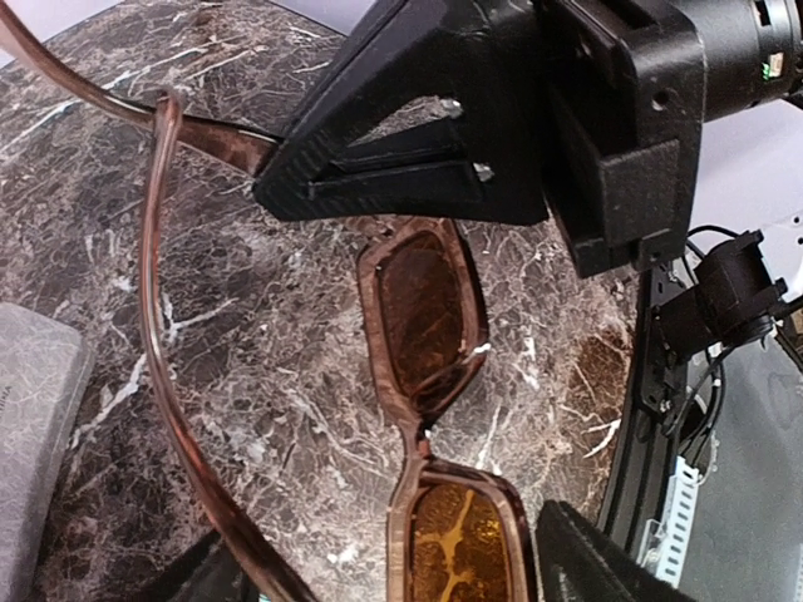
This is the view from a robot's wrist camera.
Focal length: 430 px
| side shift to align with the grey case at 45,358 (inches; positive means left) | +7.3 |
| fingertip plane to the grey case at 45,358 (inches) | 3.4 |
